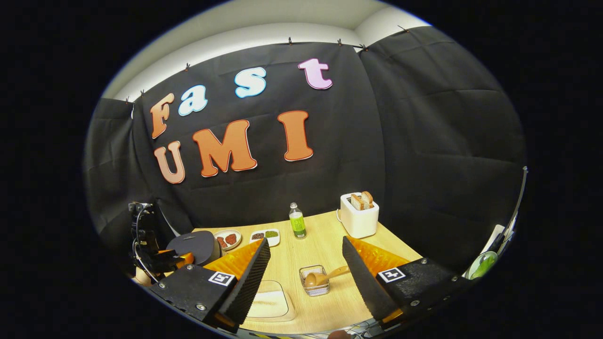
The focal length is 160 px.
I need to know which is nearer the camera, the point at 296,233 or the point at 327,161.
the point at 296,233

I need to know which is nearer the camera, the point at 199,265 or the point at 391,170.
the point at 199,265

I need to know which is nearer the camera, the point at 429,197 or the point at 297,88.
the point at 429,197

How far is the point at 313,199 from where the picture was taken?
91.2cm

What is the direct line distance between the point at 313,199 and the point at 297,88?
76.7cm

